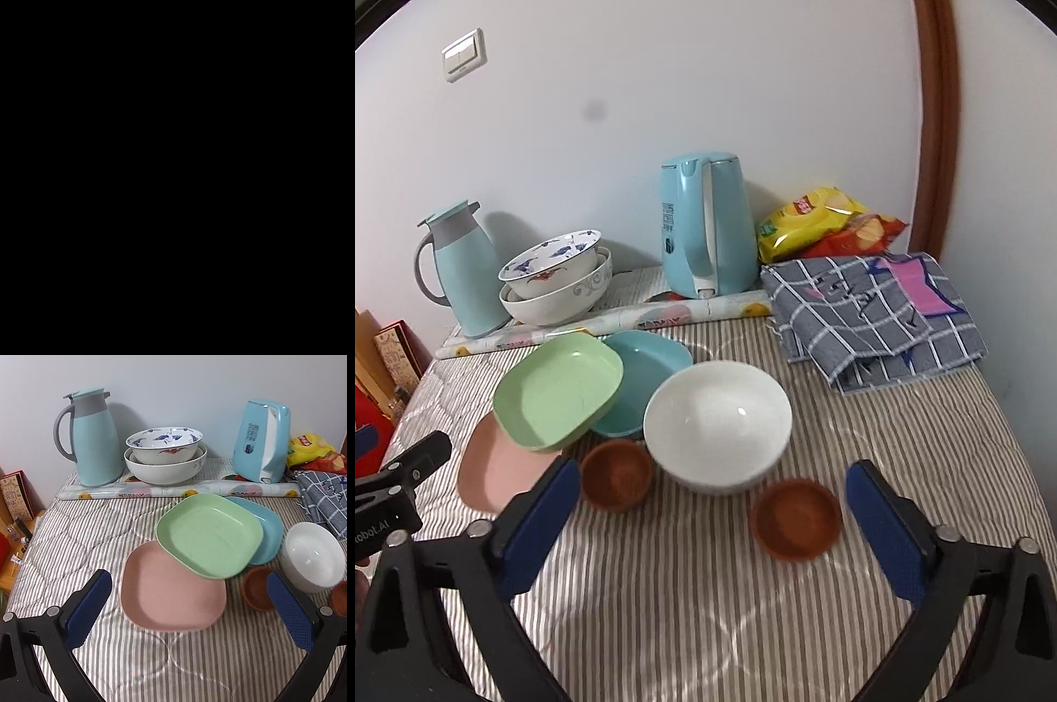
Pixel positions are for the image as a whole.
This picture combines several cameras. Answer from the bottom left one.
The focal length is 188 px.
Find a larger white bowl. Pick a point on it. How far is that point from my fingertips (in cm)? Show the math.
Where the fingertips would meet: pixel (189, 567), depth ~ 13.1 cm
Larger white bowl: pixel (165, 469), depth ~ 35.5 cm
Ahead = object depth - fingertip depth = 35.5 - 13.1 = 22.4 cm
Right of the fingertips ~ -4.7 cm
Down from the fingertips ~ -12.9 cm
Distance = sqrt(ahead**2 + right**2 + down**2) = sqrt(22.4**2 + (-4.7)**2 + (-12.9)**2) = 26.3 cm
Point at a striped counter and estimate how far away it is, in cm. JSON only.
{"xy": [120, 668], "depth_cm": 17.4}
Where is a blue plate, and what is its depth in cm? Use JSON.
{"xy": [269, 528], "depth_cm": 33.8}
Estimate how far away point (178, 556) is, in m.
0.264
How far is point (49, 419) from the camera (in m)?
0.404
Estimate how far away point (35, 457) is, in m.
0.480
